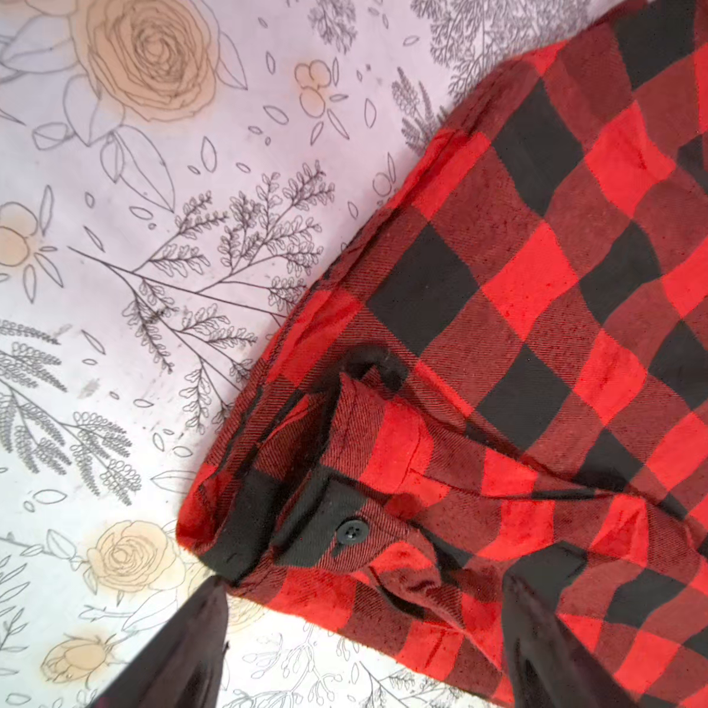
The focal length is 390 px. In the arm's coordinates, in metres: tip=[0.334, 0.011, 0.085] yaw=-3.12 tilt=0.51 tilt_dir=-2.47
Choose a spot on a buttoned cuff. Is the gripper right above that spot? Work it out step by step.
Buttoned cuff: at (351, 530)
Spot straight below the gripper: (307, 503)
Error right in the image ≈ 0.015 m
Error up in the image ≈ -0.012 m
Image right, in the arm's axes = (cos(yaw), sin(yaw)) = (cos(-3.12), sin(-3.12)) = (-1.000, -0.022)
Image up, in the arm's axes = (-sin(yaw), cos(yaw)) = (0.022, -1.000)
Move = error right × image right + error up × image up = 0.015 × (-1.000, -0.022) + (-0.012) × (0.022, -1.000) = (-0.015, 0.012) m
Goal = tip + move = (0.334, 0.011) + (-0.015, 0.012) = (0.319, 0.023) m
Length of the move = √((-0.015)² + 0.012²) = 0.019 m
Lined up (within 0.02 m)? 0.019 < 0.02, so yes
